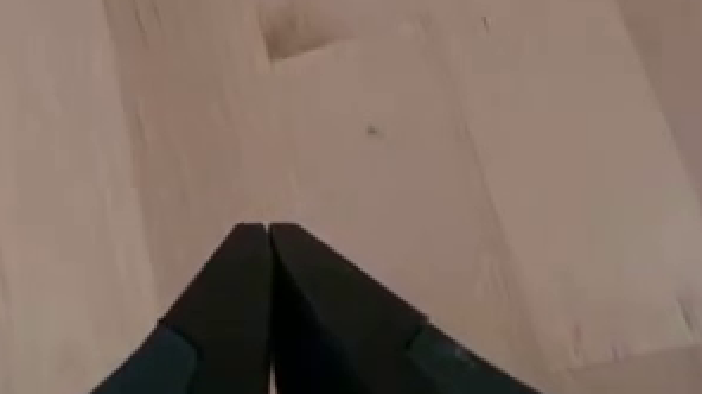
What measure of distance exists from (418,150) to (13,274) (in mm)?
124

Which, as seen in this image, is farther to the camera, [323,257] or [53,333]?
[53,333]

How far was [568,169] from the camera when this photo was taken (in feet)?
0.70

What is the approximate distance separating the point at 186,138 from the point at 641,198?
122 millimetres

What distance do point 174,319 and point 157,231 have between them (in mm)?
150

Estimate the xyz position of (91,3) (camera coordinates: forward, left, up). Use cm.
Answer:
(23.1, 8.3, 6.2)

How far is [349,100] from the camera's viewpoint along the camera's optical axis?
22.1 centimetres

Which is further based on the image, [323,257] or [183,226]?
[183,226]

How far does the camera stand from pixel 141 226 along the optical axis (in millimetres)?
219

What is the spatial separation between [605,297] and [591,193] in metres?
0.03

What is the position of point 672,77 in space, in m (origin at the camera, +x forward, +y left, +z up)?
(0.217, -0.082, 0.032)

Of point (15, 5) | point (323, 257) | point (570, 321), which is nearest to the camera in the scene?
point (323, 257)

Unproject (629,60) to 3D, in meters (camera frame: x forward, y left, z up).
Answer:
(0.218, -0.072, 0.037)

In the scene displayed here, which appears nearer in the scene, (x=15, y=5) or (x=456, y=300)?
(x=456, y=300)

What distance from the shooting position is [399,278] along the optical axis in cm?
21.2

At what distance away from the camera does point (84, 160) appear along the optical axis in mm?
223

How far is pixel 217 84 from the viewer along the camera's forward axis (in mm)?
224

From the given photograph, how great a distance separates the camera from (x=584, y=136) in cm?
21.5

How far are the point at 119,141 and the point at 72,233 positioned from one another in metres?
0.03

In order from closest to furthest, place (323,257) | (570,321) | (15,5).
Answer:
(323,257) < (570,321) < (15,5)

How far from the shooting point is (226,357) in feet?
0.22

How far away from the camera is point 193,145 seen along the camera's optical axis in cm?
22.2

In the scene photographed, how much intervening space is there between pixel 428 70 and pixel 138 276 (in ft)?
0.33
